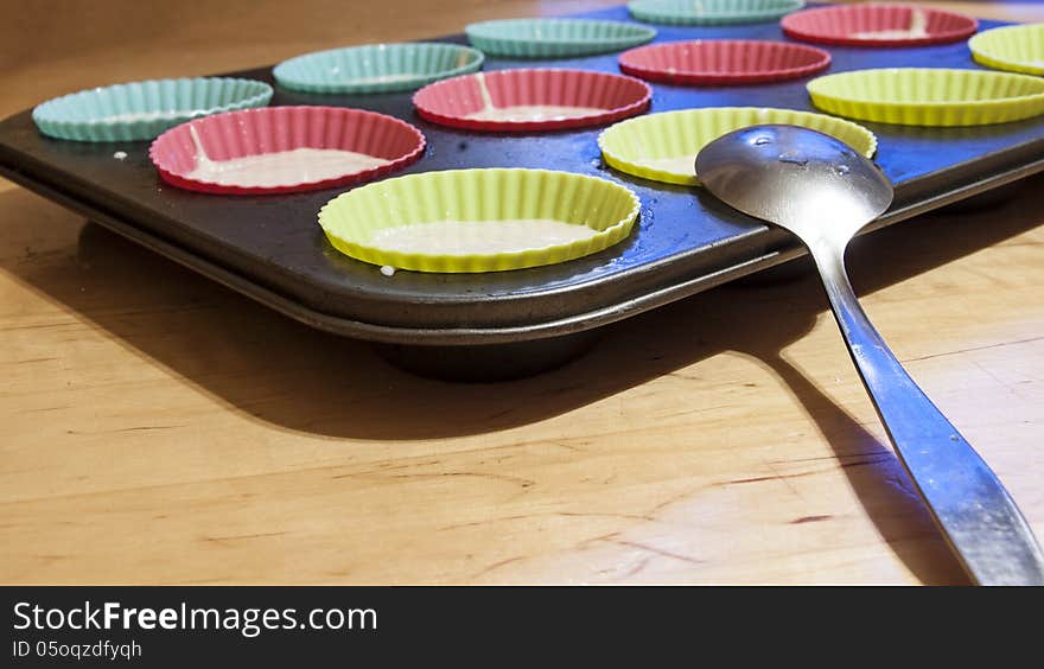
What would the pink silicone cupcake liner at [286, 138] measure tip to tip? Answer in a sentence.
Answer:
I make the pink silicone cupcake liner at [286, 138] about 7.1 cm.
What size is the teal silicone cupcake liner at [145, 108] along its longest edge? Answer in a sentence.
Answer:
It comes to about 6.6 cm.
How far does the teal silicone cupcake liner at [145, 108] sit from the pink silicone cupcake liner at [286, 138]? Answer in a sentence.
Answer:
I get 5.9 cm.
